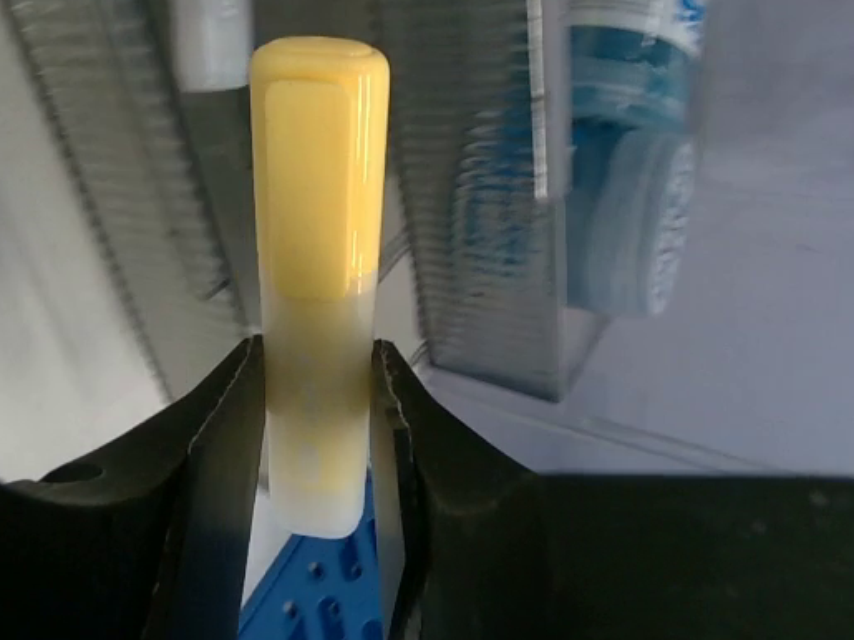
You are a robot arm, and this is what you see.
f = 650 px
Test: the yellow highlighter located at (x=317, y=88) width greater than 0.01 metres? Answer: yes
